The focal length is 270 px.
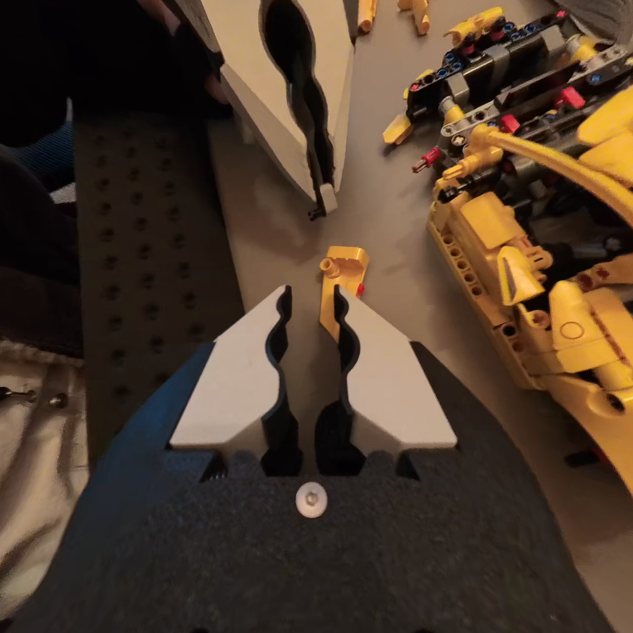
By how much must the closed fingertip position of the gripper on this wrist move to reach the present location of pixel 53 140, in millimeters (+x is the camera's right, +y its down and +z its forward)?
(-293, -181, 144)

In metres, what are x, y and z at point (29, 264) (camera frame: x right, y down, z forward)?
(-0.184, -0.033, 0.170)

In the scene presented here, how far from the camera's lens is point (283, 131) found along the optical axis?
118 mm

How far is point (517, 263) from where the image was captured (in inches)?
4.07

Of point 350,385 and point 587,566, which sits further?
point 587,566

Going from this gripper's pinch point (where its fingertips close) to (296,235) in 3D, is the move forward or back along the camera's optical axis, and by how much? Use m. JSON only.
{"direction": "forward", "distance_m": 0.025}

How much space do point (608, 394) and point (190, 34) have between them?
0.216 metres

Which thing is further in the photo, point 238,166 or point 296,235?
point 238,166

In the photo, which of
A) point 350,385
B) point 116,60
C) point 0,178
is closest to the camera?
point 350,385

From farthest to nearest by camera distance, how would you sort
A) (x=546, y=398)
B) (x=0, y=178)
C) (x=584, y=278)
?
1. (x=0, y=178)
2. (x=546, y=398)
3. (x=584, y=278)

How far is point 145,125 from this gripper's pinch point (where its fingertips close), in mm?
188

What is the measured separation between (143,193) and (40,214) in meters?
0.072

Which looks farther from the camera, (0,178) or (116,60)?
(116,60)

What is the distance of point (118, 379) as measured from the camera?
0.499ft

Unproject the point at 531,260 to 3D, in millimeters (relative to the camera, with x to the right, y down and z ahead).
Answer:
(84, -22, 104)

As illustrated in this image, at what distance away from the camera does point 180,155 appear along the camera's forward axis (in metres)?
0.193

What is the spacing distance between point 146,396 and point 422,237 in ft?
0.599

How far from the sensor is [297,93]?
0.152 meters

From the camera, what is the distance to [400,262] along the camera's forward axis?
158 millimetres

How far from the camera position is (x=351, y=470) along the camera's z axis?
0.455 ft

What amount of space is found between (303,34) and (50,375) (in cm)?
23.1

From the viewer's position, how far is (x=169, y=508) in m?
0.049

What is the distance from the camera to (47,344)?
15.7cm

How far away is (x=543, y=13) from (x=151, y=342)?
320 mm

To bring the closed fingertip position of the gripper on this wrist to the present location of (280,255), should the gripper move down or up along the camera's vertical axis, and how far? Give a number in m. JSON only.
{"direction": "up", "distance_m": 0.025}

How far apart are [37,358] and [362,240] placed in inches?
7.87

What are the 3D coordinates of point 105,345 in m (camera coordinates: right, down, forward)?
(-0.126, 0.017, 0.159)
